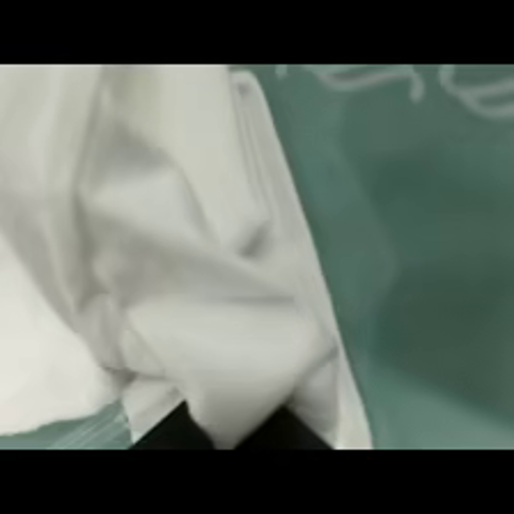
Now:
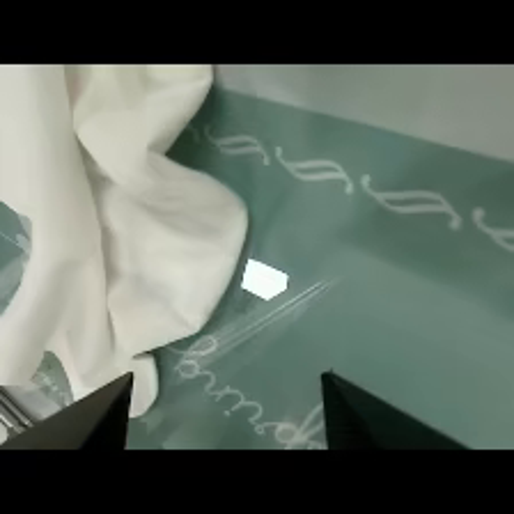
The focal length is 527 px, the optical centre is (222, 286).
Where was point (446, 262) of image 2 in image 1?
out of view
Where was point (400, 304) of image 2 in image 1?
out of view
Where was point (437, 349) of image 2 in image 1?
out of view
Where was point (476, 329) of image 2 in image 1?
out of view
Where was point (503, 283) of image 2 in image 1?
out of view
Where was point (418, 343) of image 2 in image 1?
out of view
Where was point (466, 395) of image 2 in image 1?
out of view
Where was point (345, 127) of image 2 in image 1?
out of view
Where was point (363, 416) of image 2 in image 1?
on the gripper
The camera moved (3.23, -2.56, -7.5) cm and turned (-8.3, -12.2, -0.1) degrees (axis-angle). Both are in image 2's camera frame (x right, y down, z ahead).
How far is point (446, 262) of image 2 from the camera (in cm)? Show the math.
Same point in image 1: out of view, so can't triangulate
Depth ≈ 15.8 cm
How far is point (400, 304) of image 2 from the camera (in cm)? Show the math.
Same point in image 1: out of view, so can't triangulate
Depth ≈ 17.4 cm
